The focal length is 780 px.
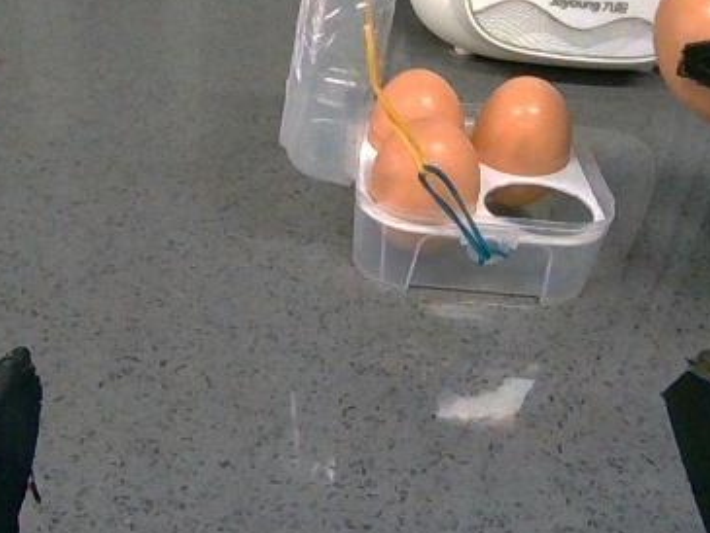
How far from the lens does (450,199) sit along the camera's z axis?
0.283 meters

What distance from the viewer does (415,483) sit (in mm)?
234

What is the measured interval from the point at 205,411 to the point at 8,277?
4.14 inches

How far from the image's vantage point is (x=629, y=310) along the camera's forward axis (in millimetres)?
315

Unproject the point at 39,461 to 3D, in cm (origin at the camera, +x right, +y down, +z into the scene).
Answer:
(-9.2, 5.7, 22.4)

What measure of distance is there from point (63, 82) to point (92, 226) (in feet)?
0.532

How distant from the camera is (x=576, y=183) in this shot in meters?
0.321

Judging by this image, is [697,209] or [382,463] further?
[697,209]

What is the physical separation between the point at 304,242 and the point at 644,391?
0.141m

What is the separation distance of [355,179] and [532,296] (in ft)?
0.272

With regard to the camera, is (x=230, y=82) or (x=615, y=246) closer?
(x=615, y=246)

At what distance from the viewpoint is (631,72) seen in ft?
1.730

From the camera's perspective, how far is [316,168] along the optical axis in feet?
0.941

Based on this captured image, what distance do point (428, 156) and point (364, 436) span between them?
0.101 m

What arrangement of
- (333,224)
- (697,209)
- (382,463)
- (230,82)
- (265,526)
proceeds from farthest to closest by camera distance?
(230,82), (697,209), (333,224), (382,463), (265,526)

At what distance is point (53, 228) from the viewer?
1.049 feet

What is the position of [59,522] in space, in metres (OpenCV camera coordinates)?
(-0.081, 0.070, 0.209)

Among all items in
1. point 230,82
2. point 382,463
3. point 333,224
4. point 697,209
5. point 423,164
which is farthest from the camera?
point 230,82

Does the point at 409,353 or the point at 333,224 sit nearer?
the point at 409,353

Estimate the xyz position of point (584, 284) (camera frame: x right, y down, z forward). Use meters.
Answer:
(0.089, 0.007, 0.314)

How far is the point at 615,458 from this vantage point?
25.2 cm

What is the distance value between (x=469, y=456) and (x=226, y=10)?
0.439 meters

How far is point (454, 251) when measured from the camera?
11.56 inches
